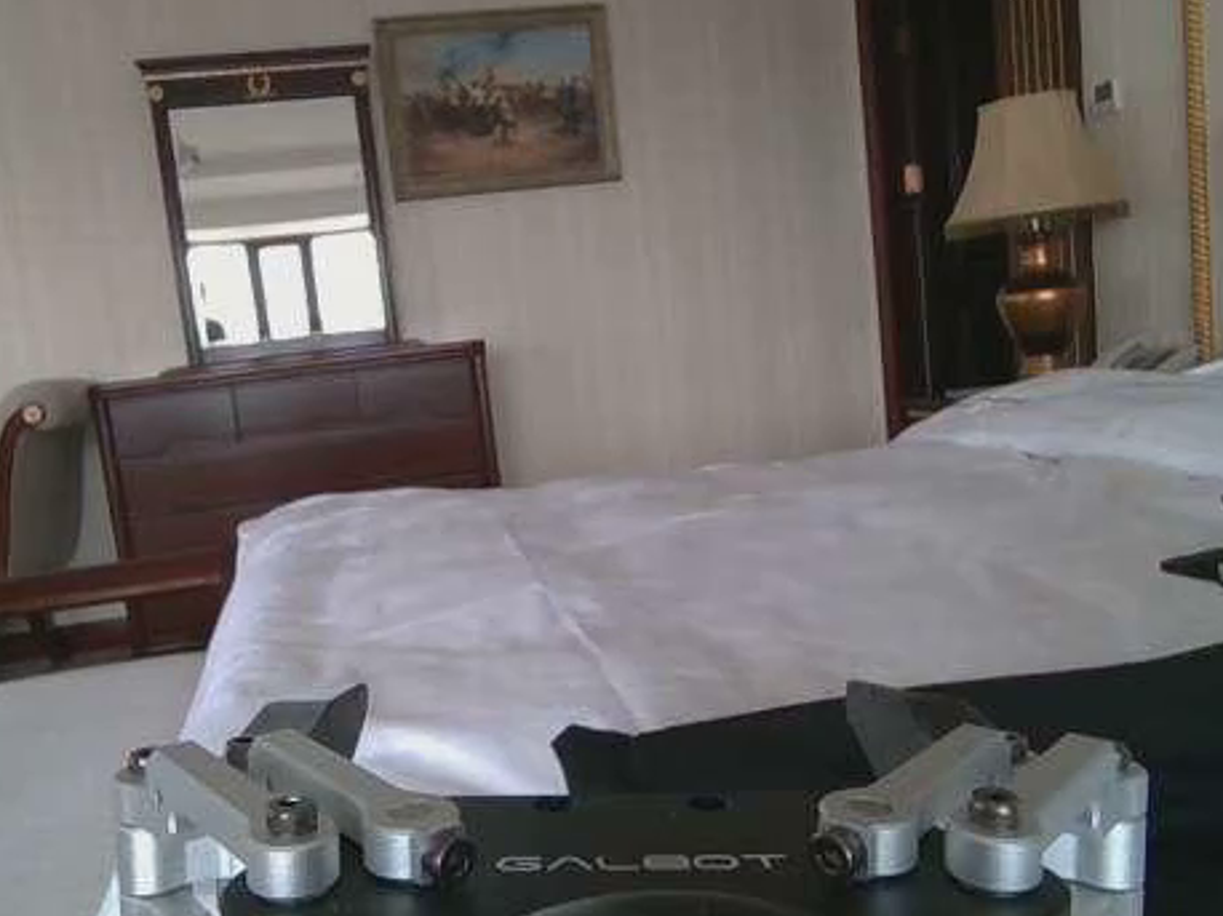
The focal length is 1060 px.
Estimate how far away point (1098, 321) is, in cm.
282.1
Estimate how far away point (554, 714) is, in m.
0.662
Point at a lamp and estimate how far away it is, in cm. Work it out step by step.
Pixel: (1042, 174)
Opposite edges: (1004, 324), (1071, 93)
Apparent size = sqrt((1071 - 1004)**2 + (324 - 93)**2) = 241 px
True size ~ 57.5 cm
Depth = focal length * true size / apparent size = 1060 * 57.5 / 241 = 252.9 cm
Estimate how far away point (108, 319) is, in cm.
347.0
